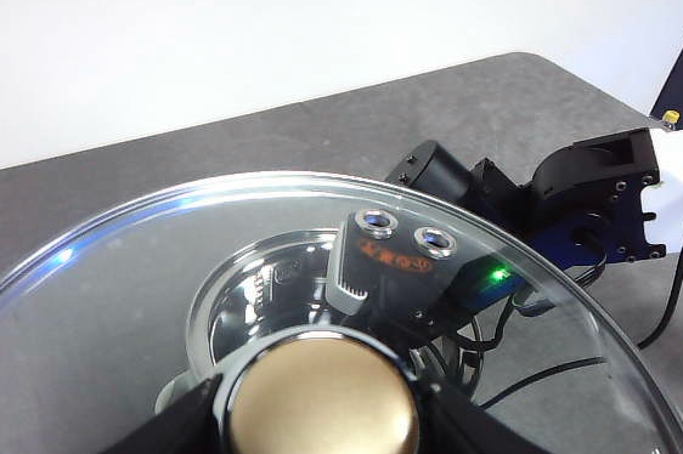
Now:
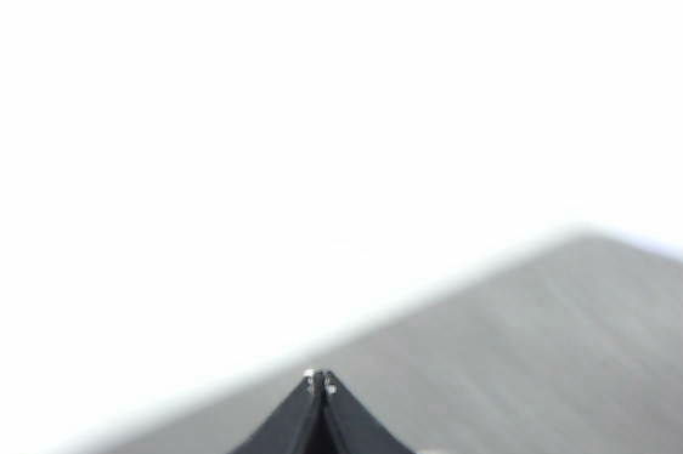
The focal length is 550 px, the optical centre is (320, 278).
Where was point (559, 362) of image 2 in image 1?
hidden
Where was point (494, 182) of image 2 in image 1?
[466, 17]
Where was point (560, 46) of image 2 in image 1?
out of view
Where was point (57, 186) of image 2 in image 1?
out of view
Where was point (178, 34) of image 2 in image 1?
out of view
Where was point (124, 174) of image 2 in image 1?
out of view
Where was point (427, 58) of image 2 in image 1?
out of view
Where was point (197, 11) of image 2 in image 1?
out of view
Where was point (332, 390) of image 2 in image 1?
on the gripper
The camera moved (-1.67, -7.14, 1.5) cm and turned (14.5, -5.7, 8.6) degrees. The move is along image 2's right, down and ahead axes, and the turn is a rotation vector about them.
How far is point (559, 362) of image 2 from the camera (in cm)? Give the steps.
Match in image 1: hidden, so can't triangulate
Depth ≈ 78.0 cm
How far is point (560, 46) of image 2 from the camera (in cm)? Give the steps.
Match in image 1: out of view, so can't triangulate
Depth ≈ 90.6 cm
